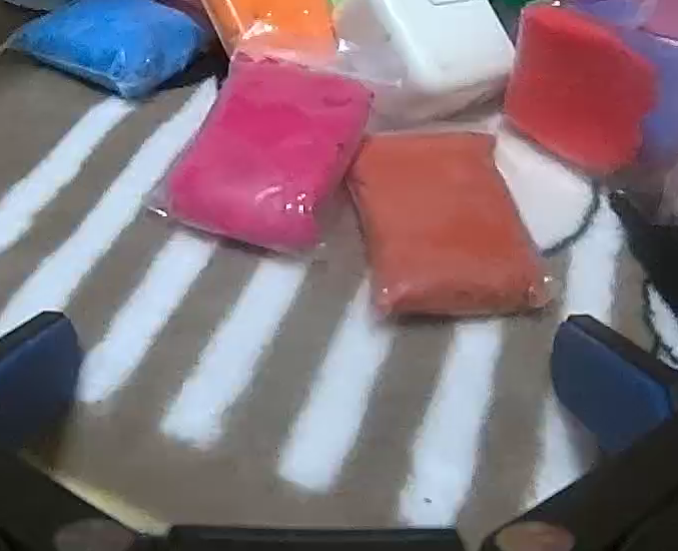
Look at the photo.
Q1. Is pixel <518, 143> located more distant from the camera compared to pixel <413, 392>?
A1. Yes.

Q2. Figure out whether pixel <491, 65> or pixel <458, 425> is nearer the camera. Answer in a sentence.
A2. Pixel <458, 425> is nearer.

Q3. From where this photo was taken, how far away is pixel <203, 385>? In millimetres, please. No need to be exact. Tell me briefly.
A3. Depth: 148 mm.

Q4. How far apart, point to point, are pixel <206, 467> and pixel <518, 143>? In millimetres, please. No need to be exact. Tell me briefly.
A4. About 129 mm.

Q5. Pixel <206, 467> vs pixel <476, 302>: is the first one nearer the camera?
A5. Yes.

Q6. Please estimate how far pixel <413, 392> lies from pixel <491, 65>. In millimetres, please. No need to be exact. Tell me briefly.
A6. About 105 mm, straight-line.

